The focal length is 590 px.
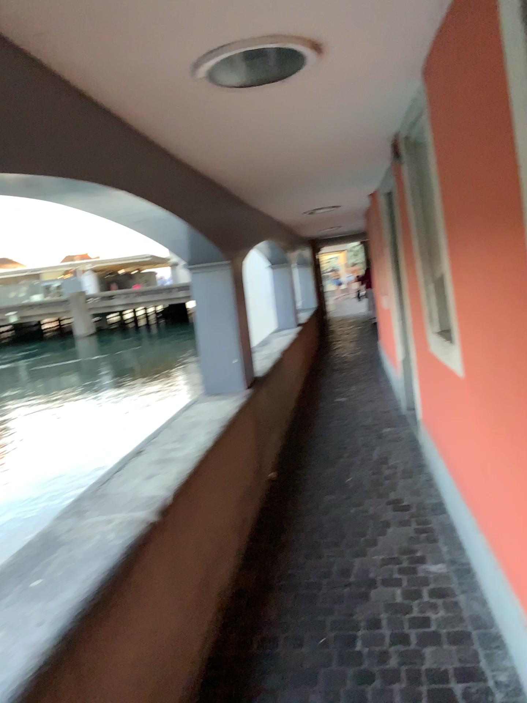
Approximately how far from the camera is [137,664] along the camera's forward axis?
1.72 meters

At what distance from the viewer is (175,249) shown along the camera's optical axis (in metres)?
3.30

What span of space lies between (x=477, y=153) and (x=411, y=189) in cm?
99

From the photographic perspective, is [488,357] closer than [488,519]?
Yes

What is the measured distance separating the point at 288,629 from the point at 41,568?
109 centimetres

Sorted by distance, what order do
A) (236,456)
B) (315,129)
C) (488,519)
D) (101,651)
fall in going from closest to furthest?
(101,651) < (488,519) < (315,129) < (236,456)

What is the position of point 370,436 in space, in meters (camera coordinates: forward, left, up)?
(4.62, -0.85, -0.73)

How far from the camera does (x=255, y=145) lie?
274 cm

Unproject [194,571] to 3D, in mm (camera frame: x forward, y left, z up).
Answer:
(2348, 270, -911)

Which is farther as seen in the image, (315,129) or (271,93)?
(315,129)

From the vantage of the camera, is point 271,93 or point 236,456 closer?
point 271,93

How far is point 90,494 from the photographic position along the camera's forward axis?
7.36ft

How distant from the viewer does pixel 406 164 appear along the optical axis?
257cm

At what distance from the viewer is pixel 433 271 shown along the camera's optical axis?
2377mm

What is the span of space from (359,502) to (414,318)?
113 centimetres

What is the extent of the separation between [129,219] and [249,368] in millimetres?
2029

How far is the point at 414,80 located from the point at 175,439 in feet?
6.16

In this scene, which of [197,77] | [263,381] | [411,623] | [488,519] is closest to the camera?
[197,77]

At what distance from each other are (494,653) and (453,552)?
692 mm

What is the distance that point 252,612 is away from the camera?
8.09 feet

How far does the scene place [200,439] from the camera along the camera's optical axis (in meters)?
2.88

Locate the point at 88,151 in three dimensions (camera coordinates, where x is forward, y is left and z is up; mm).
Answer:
(1894, 564, 623)

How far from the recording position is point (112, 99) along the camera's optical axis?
6.08ft
